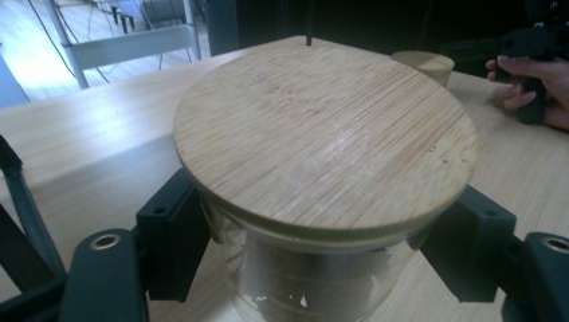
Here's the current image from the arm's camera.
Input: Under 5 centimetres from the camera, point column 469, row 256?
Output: no
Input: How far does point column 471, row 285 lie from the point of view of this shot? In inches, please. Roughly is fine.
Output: The camera is 3 inches from point column 471, row 285.
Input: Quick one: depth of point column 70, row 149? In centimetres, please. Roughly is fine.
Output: 33 centimetres or so.
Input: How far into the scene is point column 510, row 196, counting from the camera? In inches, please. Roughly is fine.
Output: Point column 510, row 196 sits about 11 inches away.
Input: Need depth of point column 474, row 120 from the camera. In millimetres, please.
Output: Roughly 393 millimetres.
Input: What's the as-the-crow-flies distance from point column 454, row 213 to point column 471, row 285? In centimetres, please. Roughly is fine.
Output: They're about 2 centimetres apart.
